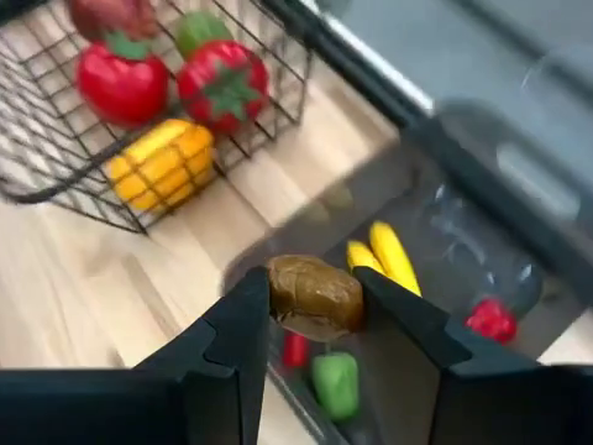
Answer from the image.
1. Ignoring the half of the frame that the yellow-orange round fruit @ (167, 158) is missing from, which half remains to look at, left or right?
Left.
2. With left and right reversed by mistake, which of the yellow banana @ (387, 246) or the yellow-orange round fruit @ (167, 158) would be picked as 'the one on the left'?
The yellow banana.
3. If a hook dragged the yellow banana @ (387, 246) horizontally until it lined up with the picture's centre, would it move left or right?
Left.
